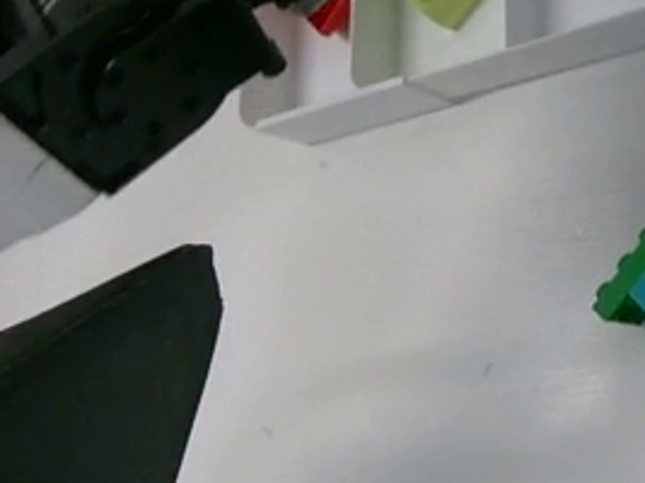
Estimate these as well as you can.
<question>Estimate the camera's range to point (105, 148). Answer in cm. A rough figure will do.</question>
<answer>31 centimeters or so.</answer>
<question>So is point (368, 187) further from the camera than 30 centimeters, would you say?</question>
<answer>yes</answer>
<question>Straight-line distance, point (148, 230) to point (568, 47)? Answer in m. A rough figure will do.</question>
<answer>~0.37 meters</answer>
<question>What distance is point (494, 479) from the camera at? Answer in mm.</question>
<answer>It's roughly 463 millimeters from the lens.</answer>
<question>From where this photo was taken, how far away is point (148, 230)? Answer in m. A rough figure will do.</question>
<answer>About 0.71 meters from the camera.</answer>
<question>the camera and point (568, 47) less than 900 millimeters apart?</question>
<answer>yes</answer>
